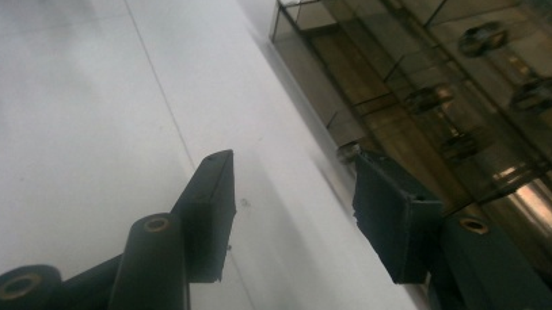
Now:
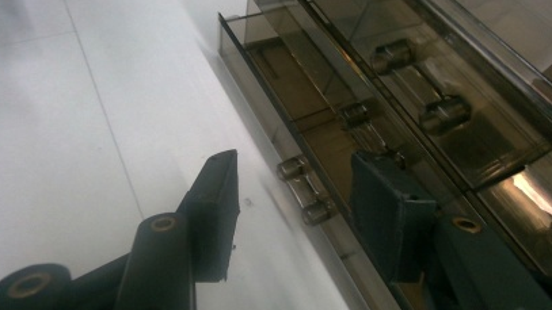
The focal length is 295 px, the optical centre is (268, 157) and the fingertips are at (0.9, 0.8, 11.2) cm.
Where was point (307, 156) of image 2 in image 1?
[372, 138]
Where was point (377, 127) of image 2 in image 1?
[449, 111]
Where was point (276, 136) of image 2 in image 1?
[333, 120]
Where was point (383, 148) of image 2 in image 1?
[452, 132]
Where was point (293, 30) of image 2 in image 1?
[352, 17]
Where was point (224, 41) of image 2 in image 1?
[279, 27]
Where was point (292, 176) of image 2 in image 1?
[351, 160]
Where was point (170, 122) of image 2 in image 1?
[225, 104]
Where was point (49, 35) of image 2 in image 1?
[106, 17]
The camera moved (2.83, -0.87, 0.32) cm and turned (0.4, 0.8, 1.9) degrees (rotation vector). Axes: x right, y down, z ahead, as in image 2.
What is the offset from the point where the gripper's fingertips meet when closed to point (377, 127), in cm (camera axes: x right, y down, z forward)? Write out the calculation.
Match in image 1: (449, 111)
Lens distortion: small
Without the rotation = (449, 111) rotated by (-0.4, -0.8, -1.9) degrees = (442, 108)
Disparity in x = 442 - 377 = 65 px
Pixels from centre = 442 - 268 = 174 px
Depth = (focal length * move right - pixels from centre * move ahead) / disparity = (295 * 2.83 - 174 * 0.32) / 65 = (834.85 - 55.68) / 65 = 779.17 / 65 = 12.0 cm
Right of the camera = (x - centre x) * depth / focal length = (377 - 268) * 12.0 / 295 = 4.4 cm
Down from the camera = (y - centre y) * depth / focal length = (127 - 157) * 12.0 / 295 = -1.2 cm
From the fingertips = (right, down, depth) - fingertips = (4.4, -1.2, 12.0) - (0.9, 0.8, 11.2) = (3.5, -2.0, 0.8) cm
Is that point where the fingertips would close? maybe
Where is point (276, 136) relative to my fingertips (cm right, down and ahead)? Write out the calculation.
Match in image 1: (333, 120)
Lens distortion: small
Without the rotation = (333, 120) rotated by (-0.4, -0.8, -1.9) degrees = (327, 120)
Disparity in x = 327 - 276 = 51 px
Pixels from centre = 327 - 268 = 59 px
Depth = (focal length * move right - pixels from centre * move ahead) / disparity = (295 * 2.83 - 59 * 0.32) / 51 = (834.85 - 18.88) / 51 = 815.97 / 51 = 16.0 cm
Right of the camera = (x - centre x) * depth / focal length = (276 - 268) * 16.0 / 295 = 0.4 cm
Down from the camera = (y - centre y) * depth / focal length = (136 - 157) * 16.0 / 295 = -1.1 cm
From the fingertips = (right, down, depth) - fingertips = (0.4, -1.1, 16.0) - (0.9, 0.8, 11.2) = (-0.5, -1.9, 4.8) cm
Is that point where the fingertips would close? no
